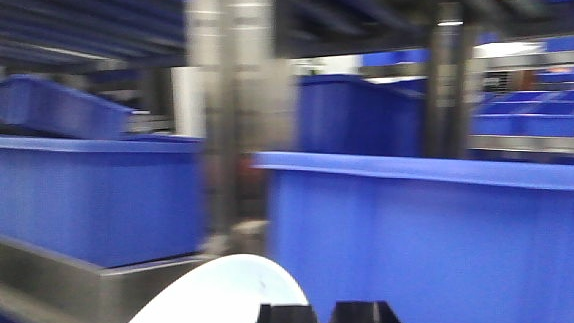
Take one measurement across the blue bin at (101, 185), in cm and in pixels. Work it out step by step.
Actual size ≈ 15.1 cm
Edges: (100, 265), (103, 141)
Apparent size = √((103 − 100)² + (265 − 141)²) = 124 px
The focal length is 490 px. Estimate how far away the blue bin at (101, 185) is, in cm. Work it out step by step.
Distance = focal length × actual size / apparent size = 490 × 15.1 / 124 = 59.7 cm
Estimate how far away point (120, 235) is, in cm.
61.9
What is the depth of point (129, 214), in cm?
62.8
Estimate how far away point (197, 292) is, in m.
0.26
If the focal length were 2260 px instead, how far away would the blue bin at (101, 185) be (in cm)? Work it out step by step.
Distance = focal length × actual size / apparent size = 2260 × 15.1 / 124 = 275.2 cm
